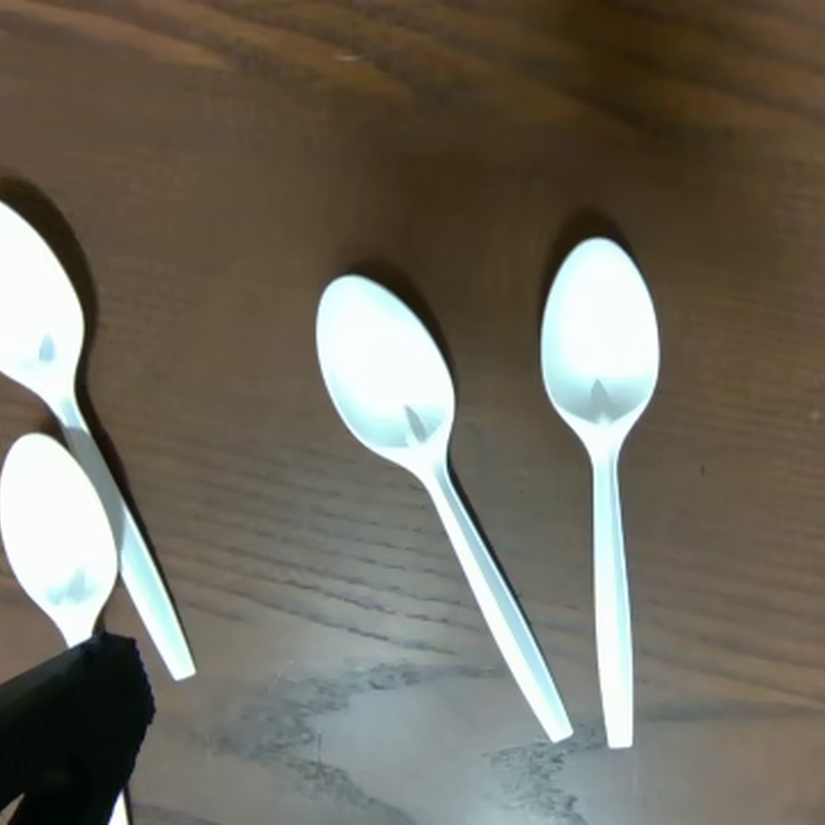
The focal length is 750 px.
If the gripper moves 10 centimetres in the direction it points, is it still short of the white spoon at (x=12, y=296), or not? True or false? true
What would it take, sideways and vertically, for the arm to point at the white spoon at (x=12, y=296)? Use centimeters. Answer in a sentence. You'd go 14.9 centimetres to the left and 0.3 centimetres up.
